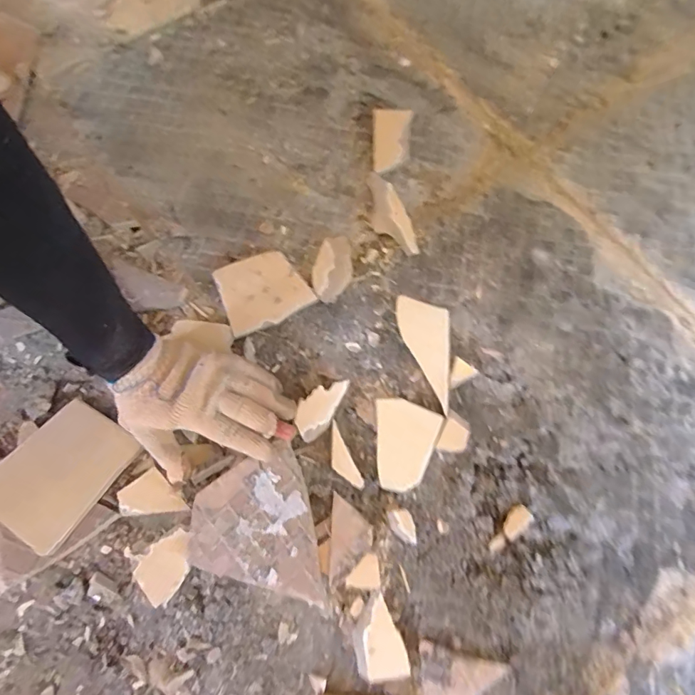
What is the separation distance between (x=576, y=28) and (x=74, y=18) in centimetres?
77.0

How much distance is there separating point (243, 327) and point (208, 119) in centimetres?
32.3

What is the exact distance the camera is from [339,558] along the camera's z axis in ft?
1.420

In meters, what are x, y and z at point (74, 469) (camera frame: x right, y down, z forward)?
(-0.293, 0.131, 0.476)

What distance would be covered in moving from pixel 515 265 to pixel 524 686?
444 millimetres

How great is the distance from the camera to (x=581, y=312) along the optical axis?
53.5 centimetres

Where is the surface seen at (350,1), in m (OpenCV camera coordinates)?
(0.005, -0.552, 0.709)

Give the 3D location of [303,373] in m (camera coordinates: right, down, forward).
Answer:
(-0.050, 0.030, 0.511)

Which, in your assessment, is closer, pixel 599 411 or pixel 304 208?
pixel 599 411

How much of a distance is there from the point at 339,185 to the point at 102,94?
37.6 cm

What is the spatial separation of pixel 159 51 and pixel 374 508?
714 millimetres

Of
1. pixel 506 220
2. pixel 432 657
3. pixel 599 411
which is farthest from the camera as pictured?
pixel 506 220

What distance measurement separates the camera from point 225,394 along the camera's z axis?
17.95 inches

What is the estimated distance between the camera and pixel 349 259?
54.9 centimetres

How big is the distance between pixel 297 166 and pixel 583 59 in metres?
0.461

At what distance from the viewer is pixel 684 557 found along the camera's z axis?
44.9 cm

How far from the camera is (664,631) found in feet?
1.402

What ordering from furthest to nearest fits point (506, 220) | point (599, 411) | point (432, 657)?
point (506, 220) → point (599, 411) → point (432, 657)

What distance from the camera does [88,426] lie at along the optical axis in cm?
49.2

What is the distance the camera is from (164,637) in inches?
16.99

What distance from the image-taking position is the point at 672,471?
47.8 cm

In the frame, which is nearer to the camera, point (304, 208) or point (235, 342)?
point (235, 342)

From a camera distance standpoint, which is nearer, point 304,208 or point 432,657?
point 432,657
